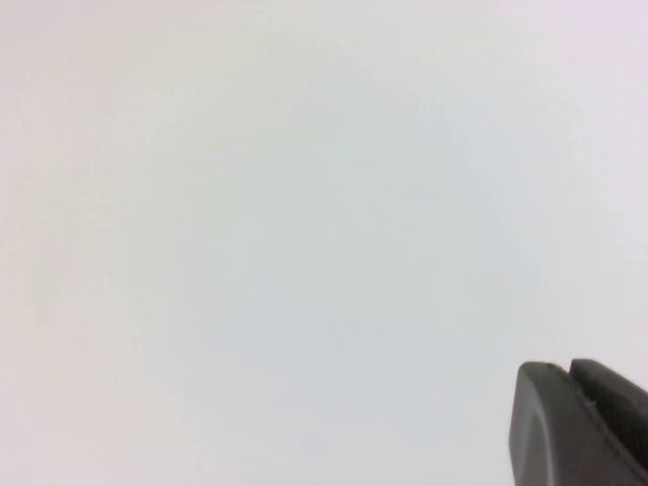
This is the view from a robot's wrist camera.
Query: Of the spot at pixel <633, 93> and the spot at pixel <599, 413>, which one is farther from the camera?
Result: The spot at pixel <633, 93> is the more distant one.
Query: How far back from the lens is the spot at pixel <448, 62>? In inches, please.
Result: The depth is 15.5 inches.
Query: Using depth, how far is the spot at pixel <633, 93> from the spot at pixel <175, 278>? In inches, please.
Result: Just about 12.2 inches.
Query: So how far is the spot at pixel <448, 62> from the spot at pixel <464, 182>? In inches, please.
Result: Somewhere around 3.1 inches.
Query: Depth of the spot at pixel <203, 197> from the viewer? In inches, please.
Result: The camera is 15.8 inches from the spot at pixel <203, 197>.
